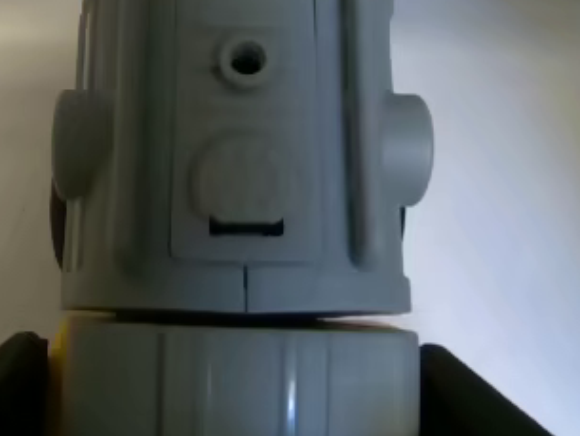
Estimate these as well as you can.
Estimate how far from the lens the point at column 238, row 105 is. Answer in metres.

about 0.076 metres

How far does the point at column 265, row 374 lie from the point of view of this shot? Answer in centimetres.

about 7.1 centimetres

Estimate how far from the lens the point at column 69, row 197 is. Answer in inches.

about 3.1 inches

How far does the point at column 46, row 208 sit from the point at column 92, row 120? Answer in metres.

about 0.071 metres

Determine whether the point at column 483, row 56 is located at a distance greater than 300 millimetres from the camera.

no

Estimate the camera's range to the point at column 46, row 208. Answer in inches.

about 5.5 inches

